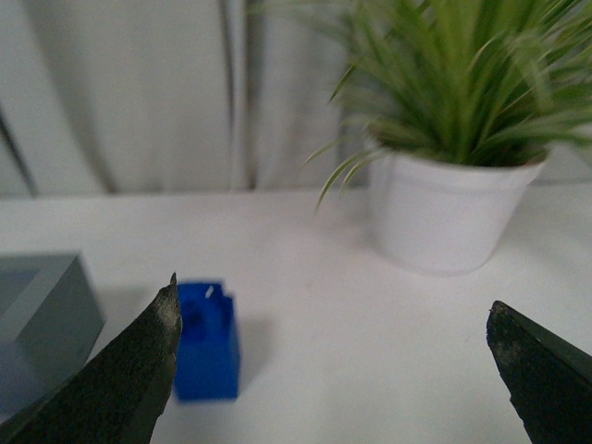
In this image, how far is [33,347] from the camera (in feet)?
0.776

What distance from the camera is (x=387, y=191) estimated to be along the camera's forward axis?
38.0 centimetres

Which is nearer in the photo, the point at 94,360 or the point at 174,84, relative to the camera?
the point at 94,360

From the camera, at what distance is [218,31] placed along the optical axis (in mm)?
426

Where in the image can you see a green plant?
(444, 217)

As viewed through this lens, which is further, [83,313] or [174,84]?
[174,84]

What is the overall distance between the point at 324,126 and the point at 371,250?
0.198 m

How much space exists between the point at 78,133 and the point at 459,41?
0.473 meters

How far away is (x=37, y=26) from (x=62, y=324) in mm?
355

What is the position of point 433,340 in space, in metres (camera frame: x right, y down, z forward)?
(0.121, 0.102, 0.325)

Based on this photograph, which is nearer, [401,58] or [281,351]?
[281,351]

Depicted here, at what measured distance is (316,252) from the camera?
0.438 m

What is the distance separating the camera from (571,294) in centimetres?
37.8

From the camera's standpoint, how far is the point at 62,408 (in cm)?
6.1

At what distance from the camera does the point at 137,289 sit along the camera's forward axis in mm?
382

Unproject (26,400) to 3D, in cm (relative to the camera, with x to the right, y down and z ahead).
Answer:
(-18.7, 12.1, 25.3)

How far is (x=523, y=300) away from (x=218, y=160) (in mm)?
418

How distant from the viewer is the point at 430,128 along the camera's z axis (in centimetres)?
37.3
